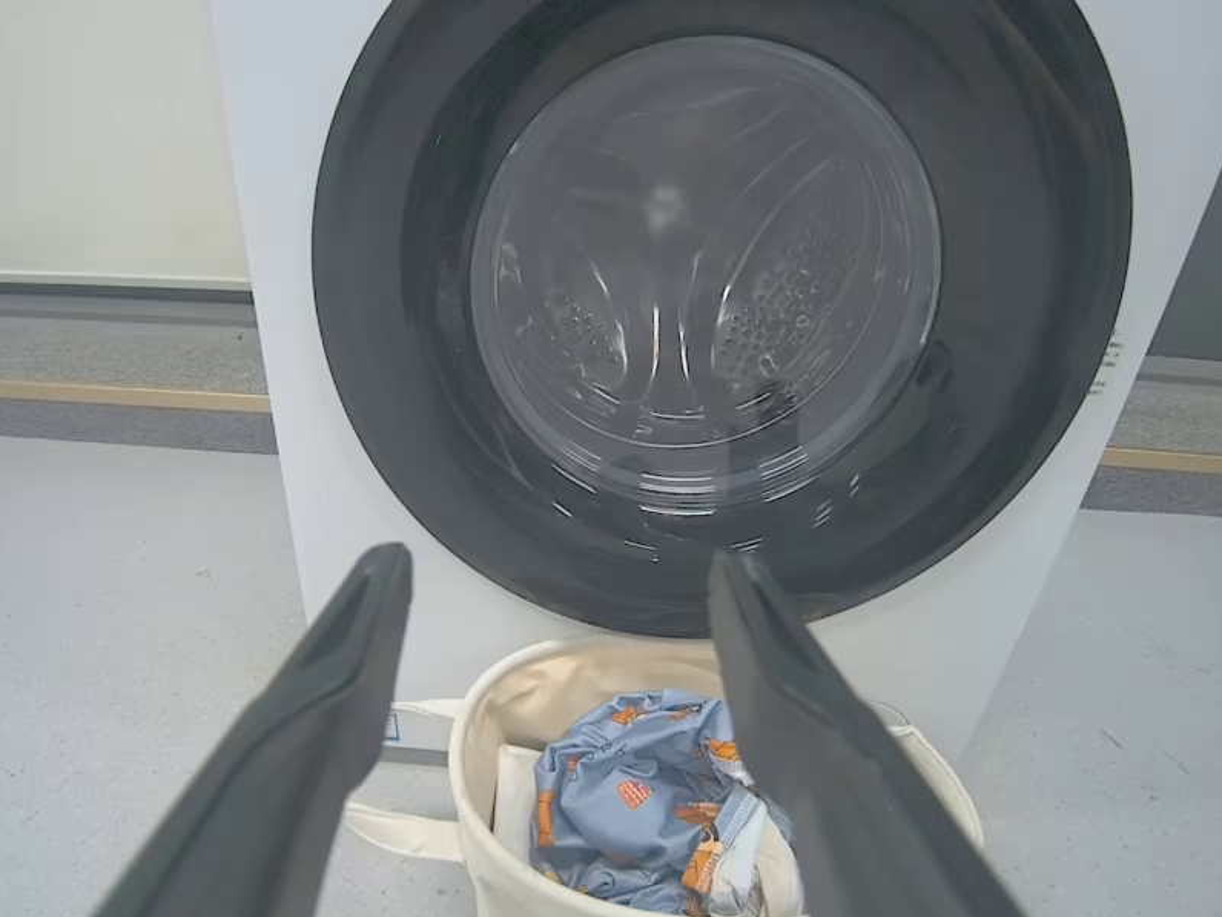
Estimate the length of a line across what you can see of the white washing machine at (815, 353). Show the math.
Physical span ~ 59.5 cm
Opposite edges: (264, 353), (1142, 353)
Span in the image = 1142 - 264 = 878 px
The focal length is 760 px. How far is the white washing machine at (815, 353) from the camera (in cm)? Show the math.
Distance = focal length * physical span / span in the image = 760 * 59.5 / 878 = 51.5 cm
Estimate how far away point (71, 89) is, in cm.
128.1
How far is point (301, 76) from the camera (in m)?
0.445
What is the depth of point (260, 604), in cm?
97.3
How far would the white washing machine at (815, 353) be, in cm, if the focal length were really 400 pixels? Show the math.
Distance = focal length * physical span / span in the image = 400 * 59.5 / 878 = 27.1 cm
